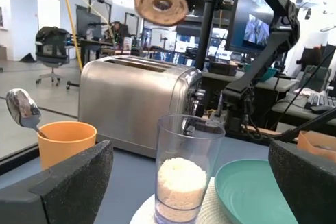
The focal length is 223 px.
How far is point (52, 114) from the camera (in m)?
2.656
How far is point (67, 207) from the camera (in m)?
0.068
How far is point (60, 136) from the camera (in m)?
0.344
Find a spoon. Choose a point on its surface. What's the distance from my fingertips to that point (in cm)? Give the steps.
Where the fingertips would meet: pixel (192, 153), depth: about 11.0 cm
Spoon: pixel (22, 108), depth: about 28.3 cm
Forward = object depth - fingertip depth = 28.3 - 11.0 = 17.3 cm
Right of the fingertips: about -20.2 cm
Down from the fingertips: about -2.7 cm
Distance = sqrt(forward^2 + right^2 + down^2) = sqrt(17.3^2 + (-20.2)^2 + (-2.7)^2) = 26.7 cm
